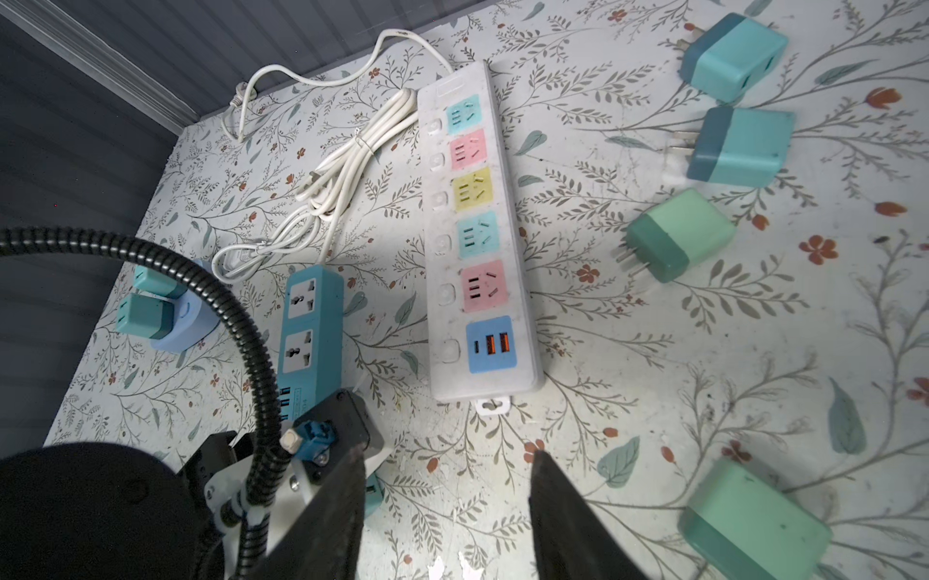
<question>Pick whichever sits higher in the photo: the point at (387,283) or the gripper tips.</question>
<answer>The point at (387,283)</answer>
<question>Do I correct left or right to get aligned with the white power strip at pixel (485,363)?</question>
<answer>right</answer>
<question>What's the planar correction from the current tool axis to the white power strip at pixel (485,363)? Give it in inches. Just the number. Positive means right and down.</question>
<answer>(+1.1, +2.4)</answer>
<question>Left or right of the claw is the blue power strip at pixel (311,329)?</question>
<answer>left</answer>
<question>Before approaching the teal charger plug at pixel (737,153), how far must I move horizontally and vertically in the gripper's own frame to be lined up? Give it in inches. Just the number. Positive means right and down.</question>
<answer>(+7.3, -2.5)</answer>
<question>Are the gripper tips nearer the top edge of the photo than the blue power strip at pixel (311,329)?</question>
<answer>No</answer>
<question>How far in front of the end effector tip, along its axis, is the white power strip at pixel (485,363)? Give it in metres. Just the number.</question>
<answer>0.116</answer>
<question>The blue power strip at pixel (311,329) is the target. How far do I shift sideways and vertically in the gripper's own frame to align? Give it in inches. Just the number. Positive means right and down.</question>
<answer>(-4.9, +3.4)</answer>
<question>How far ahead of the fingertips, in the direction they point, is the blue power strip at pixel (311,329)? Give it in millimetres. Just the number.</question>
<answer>192</answer>
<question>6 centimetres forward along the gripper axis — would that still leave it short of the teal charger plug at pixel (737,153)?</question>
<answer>Yes</answer>
